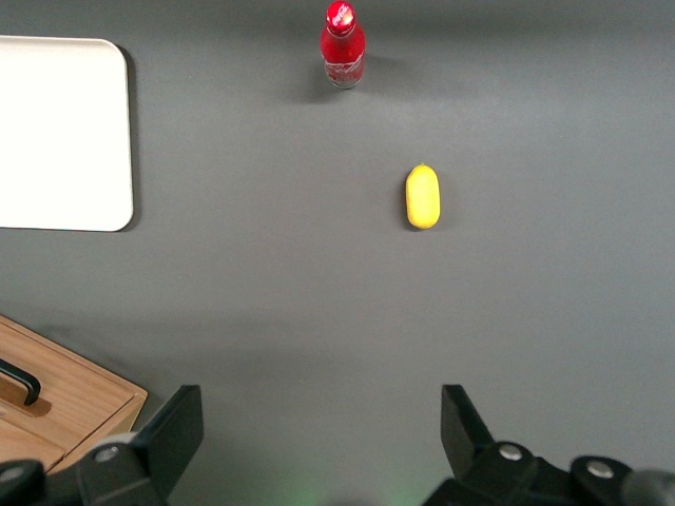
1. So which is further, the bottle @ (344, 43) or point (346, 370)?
point (346, 370)
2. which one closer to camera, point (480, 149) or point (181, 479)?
point (480, 149)
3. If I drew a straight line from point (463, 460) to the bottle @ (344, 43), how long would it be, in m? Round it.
0.41
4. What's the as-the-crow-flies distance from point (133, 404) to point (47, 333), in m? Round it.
0.18
